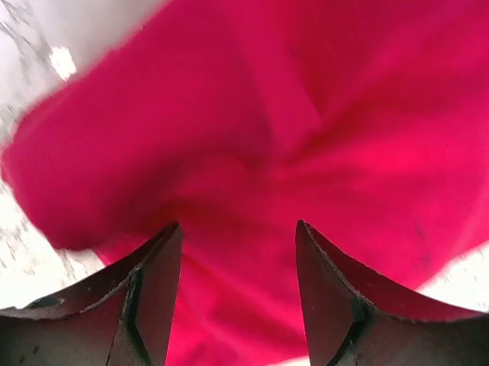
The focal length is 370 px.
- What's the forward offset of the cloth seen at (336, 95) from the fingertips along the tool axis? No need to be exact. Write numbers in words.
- Forty-two millimetres
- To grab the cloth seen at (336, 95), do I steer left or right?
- Right
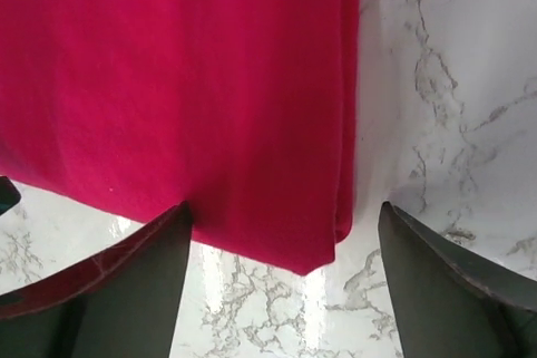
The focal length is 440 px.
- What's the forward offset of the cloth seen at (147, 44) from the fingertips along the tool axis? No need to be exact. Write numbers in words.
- Thirty-eight millimetres
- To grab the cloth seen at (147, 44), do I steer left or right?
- Left
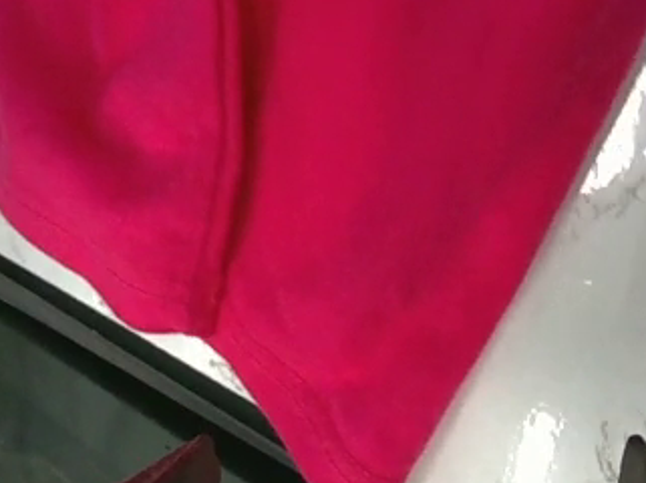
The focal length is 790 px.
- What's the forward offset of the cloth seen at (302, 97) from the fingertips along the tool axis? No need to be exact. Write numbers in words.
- Seventy-nine millimetres
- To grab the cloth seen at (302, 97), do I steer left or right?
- Left
